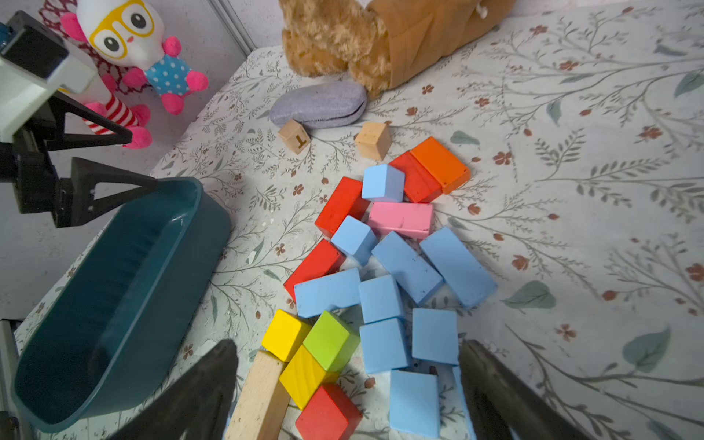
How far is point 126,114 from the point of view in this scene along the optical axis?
46.0cm

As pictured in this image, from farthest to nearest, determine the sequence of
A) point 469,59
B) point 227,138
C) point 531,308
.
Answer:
point 227,138 > point 469,59 > point 531,308

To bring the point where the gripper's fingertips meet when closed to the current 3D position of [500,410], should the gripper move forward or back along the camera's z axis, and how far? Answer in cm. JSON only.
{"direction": "back", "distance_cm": 2.3}

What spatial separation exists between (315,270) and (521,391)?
196mm

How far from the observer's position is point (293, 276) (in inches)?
9.82

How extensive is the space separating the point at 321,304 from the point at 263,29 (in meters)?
0.669

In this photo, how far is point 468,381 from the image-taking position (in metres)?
0.090

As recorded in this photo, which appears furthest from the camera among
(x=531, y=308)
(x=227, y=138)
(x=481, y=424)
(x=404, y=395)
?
(x=227, y=138)

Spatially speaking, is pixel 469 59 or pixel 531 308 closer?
pixel 531 308

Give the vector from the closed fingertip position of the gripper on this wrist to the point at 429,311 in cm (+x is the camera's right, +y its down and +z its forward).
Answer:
(5.7, 1.4, 8.3)

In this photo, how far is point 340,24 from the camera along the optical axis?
0.265 m

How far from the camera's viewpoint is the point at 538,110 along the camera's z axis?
255mm

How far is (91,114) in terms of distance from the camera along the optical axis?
27.9 cm

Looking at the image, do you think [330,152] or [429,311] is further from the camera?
[330,152]

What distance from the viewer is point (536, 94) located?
264 millimetres

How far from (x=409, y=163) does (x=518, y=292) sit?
147mm

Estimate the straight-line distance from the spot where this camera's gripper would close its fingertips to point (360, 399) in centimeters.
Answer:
12.8

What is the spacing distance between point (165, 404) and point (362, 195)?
0.210 metres

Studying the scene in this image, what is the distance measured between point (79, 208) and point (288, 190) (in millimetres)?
202

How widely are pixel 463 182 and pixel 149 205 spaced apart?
41.7 cm

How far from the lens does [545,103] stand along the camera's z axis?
0.838 ft

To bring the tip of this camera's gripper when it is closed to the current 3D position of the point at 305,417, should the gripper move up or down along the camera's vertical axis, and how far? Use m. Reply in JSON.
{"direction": "down", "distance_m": 0.082}

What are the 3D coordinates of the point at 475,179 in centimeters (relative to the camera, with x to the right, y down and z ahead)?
(12.5, -3.4, 24.5)

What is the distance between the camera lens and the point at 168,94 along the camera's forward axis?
1.713 feet

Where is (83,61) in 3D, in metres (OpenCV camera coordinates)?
(-0.227, -0.122, 0.209)

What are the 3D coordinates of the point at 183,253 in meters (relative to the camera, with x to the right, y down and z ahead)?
(-0.179, 0.038, 0.265)

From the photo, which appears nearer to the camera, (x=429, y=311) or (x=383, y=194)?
(x=429, y=311)
